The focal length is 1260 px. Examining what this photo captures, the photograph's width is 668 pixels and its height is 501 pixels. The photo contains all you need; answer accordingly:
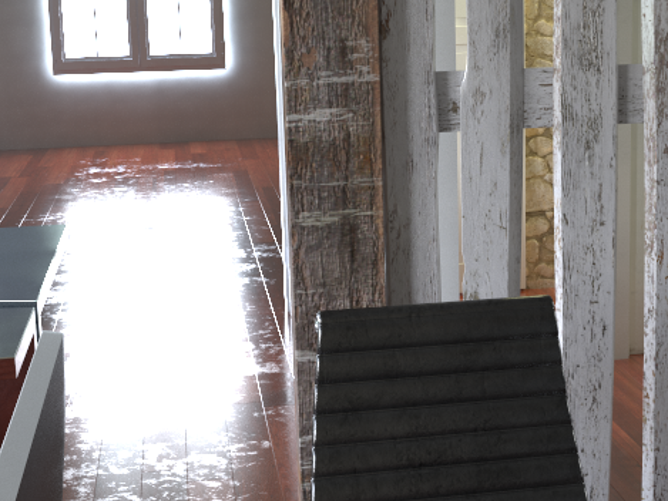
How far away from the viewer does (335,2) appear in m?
2.31

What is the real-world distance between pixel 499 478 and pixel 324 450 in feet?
1.00

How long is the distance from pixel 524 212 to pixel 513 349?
4020 mm

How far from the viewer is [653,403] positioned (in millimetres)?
2618

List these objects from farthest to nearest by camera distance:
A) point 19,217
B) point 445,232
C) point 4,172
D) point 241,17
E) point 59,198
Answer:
point 241,17 → point 4,172 → point 59,198 → point 19,217 → point 445,232

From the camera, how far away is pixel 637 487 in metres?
3.88

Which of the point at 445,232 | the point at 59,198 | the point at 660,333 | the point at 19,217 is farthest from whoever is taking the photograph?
the point at 59,198

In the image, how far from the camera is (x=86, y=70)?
462 inches

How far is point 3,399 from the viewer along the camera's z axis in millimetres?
3684

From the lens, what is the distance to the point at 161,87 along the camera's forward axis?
12.0m

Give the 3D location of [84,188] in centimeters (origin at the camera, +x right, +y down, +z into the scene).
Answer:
(-188, -47, 964)

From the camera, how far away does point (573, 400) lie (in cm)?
259

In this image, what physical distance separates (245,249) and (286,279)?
1.44m

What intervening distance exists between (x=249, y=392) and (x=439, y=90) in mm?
2662

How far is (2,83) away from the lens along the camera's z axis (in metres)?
11.8

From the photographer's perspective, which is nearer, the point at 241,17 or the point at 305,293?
the point at 305,293

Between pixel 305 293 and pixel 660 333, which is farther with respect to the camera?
pixel 660 333

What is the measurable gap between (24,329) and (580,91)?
1733 mm

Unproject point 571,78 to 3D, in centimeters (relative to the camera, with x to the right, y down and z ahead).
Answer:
(47, -34, 245)

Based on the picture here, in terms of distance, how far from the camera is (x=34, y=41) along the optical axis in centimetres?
1173

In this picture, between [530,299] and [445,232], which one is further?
[445,232]

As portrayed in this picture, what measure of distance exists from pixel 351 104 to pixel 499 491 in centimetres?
76

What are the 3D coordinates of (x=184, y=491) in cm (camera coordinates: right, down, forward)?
(-46, 75, 400)
